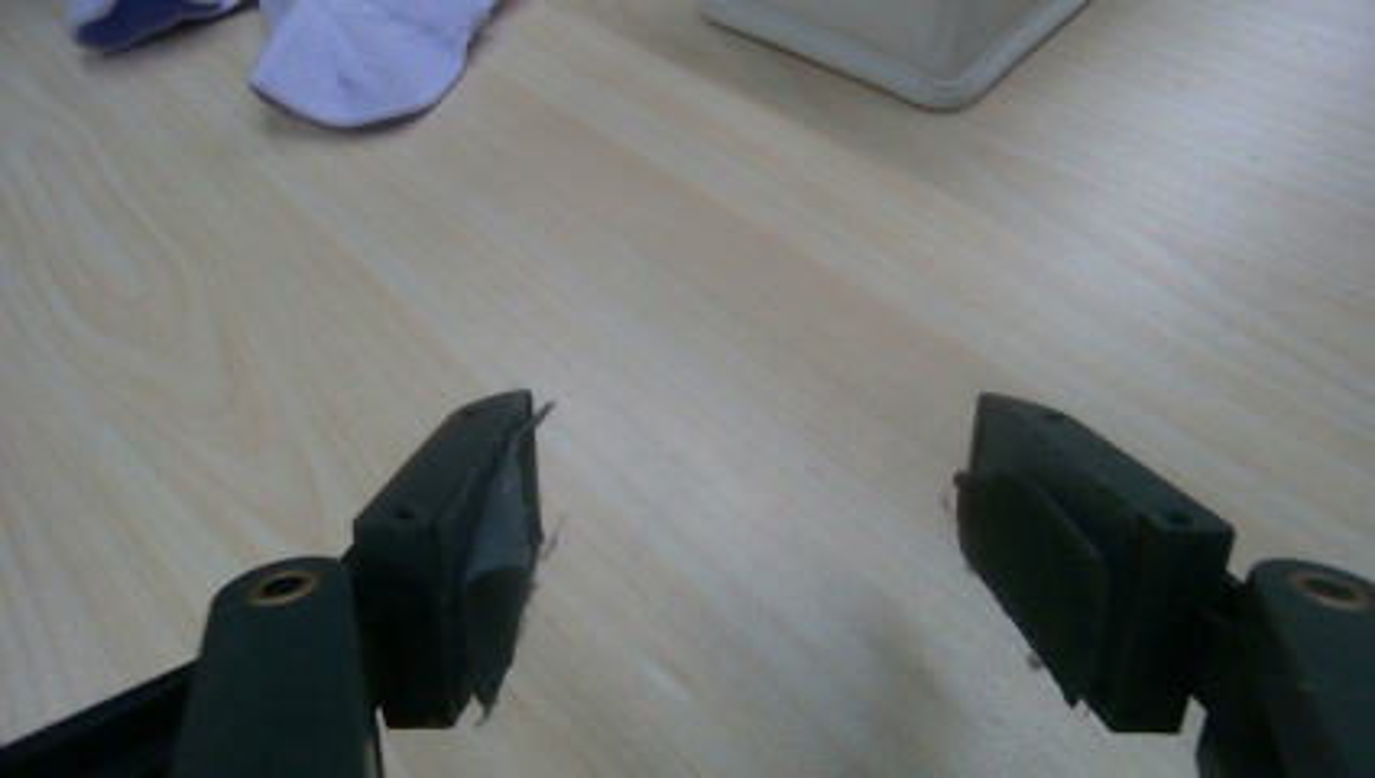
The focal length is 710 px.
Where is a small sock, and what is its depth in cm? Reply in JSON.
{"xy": [361, 63], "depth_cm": 23.7}
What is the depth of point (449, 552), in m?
0.063
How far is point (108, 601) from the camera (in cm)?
14.3
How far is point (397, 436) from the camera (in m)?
0.159
